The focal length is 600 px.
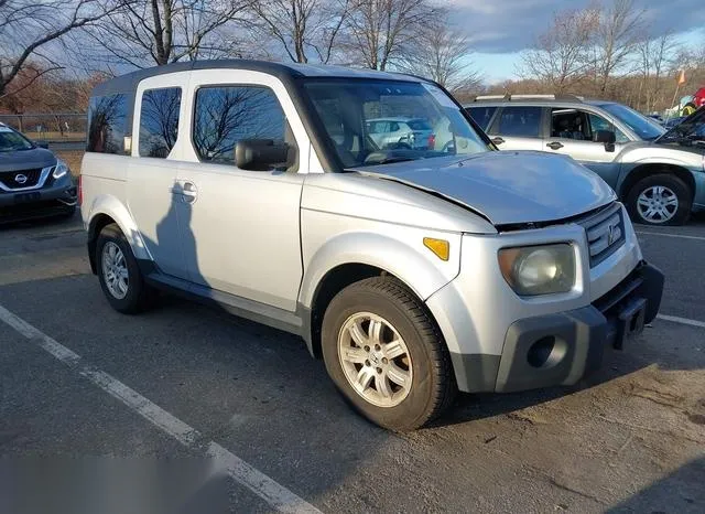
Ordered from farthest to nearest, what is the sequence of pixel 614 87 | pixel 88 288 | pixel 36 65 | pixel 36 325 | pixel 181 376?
pixel 614 87 > pixel 36 65 > pixel 88 288 > pixel 36 325 > pixel 181 376

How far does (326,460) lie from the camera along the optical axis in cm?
297

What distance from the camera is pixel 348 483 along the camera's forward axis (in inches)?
110

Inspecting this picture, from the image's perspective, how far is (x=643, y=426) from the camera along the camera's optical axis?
126 inches

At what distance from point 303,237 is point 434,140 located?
1.20 m

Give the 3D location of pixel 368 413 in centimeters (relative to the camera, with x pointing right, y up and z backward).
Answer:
(9, -84, -326)

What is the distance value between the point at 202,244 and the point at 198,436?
4.58 ft

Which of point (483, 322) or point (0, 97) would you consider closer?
point (483, 322)

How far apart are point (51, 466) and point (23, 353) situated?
5.70ft

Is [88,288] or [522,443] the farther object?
[88,288]

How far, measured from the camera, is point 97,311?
5.32 meters

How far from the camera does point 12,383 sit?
391cm

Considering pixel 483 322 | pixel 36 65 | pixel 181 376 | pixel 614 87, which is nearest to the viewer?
pixel 483 322

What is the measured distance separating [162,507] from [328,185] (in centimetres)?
177

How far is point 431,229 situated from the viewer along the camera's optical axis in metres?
2.84

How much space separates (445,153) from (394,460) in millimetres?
1972

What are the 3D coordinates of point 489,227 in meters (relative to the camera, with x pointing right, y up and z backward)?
(0.63, 0.13, -2.76)

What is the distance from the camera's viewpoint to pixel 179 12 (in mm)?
14836

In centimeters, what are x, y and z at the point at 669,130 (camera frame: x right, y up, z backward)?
(474, 189, -900)

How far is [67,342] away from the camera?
460cm

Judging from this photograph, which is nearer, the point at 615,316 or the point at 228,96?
the point at 615,316

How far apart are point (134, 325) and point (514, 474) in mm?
3336

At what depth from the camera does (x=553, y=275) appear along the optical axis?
286 centimetres
